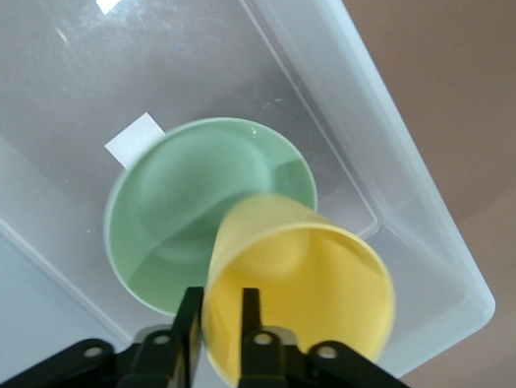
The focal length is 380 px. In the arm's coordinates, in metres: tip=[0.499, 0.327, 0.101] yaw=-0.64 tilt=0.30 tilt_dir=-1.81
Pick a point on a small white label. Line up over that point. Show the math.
Small white label: pixel (135, 141)
Where the gripper would land: (216, 236)
Offset right in the picture ≈ -0.047 m
Offset up in the picture ≈ 0.047 m
Picture right, in the arm's axes = (cos(yaw), sin(yaw)) = (cos(-0.64), sin(-0.64)) = (0.802, -0.597)
Picture up, in the arm's axes = (-sin(yaw), cos(yaw)) = (0.597, 0.802)
Move = offset right · picture right + offset up · picture up = -0.047 · (0.802, -0.597) + 0.047 · (0.597, 0.802) = (-0.010, 0.066) m
Target = tip + move = (0.499, 0.327) + (-0.010, 0.066) = (0.489, 0.393) m
Distance to move = √((-0.010)² + 0.066²) = 0.067 m
Lined up before moving (within 0.02 m)? 0.067 ≥ 0.02, so no
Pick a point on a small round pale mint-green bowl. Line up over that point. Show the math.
Small round pale mint-green bowl: pixel (196, 206)
Where the gripper would land: (216, 236)
Offset right in the picture ≈ -0.012 m
Offset up in the picture ≈ 0.001 m
Picture right, in the arm's axes = (cos(yaw), sin(yaw)) = (cos(-0.64), sin(-0.64)) = (0.802, -0.597)
Picture up, in the arm's axes = (-sin(yaw), cos(yaw)) = (0.597, 0.802)
Move = offset right · picture right + offset up · picture up = -0.012 · (0.802, -0.597) + 0.001 · (0.597, 0.802) = (-0.009, 0.008) m
Target = tip + move = (0.499, 0.327) + (-0.009, 0.008) = (0.490, 0.335) m
Distance to move = √((-0.009)² + 0.008²) = 0.012 m
Lined up before moving (within 0.02 m)? 0.012 < 0.02, so yes
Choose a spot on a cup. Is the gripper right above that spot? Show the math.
Cup: pixel (302, 281)
Where the gripper would land: (216, 236)
Offset right in the picture ≈ 0.048 m
Offset up in the picture ≈ -0.026 m
Picture right, in the arm's axes = (cos(yaw), sin(yaw)) = (cos(-0.64), sin(-0.64)) = (0.802, -0.597)
Picture up, in the arm's axes = (-sin(yaw), cos(yaw)) = (0.597, 0.802)
Move = offset right · picture right + offset up · picture up = 0.048 · (0.802, -0.597) + (-0.026) · (0.597, 0.802) = (0.023, -0.050) m
Target = tip + move = (0.499, 0.327) + (0.023, -0.050) = (0.522, 0.277) m
Distance to move = √(0.023² + (-0.050)²) = 0.055 m
Lined up (within 0.02 m)? 0.055 ≥ 0.02, so no
